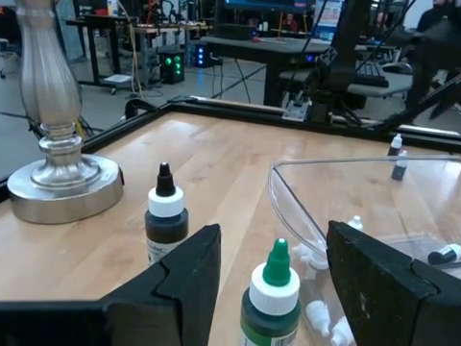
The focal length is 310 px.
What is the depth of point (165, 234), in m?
0.241
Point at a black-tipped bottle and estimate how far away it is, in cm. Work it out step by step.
Pixel: (166, 217)
Edges: (145, 213), (187, 213)
Span in the image = 187 - 145 = 42 px
Actual span ~ 3.3 cm
Distance from the camera = focal length * actual span / span in the image = 310 * 3.3 / 42 = 24.4 cm
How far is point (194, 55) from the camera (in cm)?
444.2
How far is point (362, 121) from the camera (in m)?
0.720
